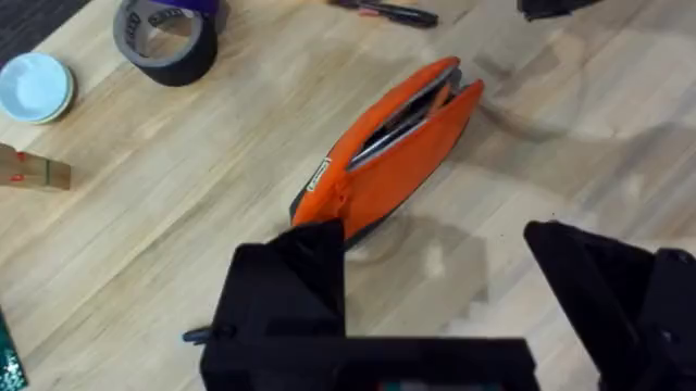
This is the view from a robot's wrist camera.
depth of point (199, 268)
(Unit: cm) Answer in JSON.
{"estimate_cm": 42.1}
how far away is point (485, 92) from the camera in this shot
(Unit: cm) Answer in JSON.
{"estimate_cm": 43.7}
Estimate depth: point (549, 49). (Unit: cm) Answer in JSON.
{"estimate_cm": 44.1}
Point (128, 39) or point (444, 98), farther from camera? Answer in JSON.
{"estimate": "point (128, 39)"}
Camera-to-point (656, 91) range in cm? Answer in JSON.
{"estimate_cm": 43.1}
Point (656, 91) to point (485, 92), how far in cm? Answer in JSON.
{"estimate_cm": 18.4}
Camera distance of point (149, 88) in cm? Answer in JSON.
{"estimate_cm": 44.8}
Give me the direct distance from point (199, 268) to point (128, 39). (Unit: cm) Answer in JSON.
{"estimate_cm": 25.4}
